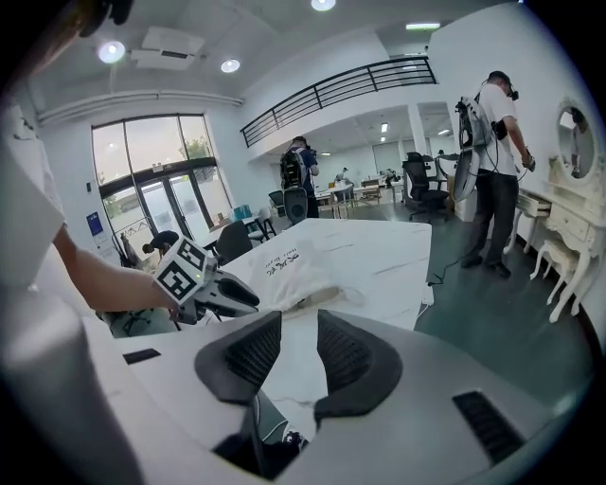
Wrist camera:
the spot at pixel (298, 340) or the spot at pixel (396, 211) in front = The spot at pixel (298, 340)
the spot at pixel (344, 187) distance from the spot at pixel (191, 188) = 4.3 m
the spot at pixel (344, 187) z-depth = 2.4 m
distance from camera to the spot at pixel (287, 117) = 3.6 m
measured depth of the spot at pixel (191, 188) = 3.6 m
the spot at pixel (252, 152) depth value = 4.8 m
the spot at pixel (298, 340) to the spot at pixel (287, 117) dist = 5.2 m
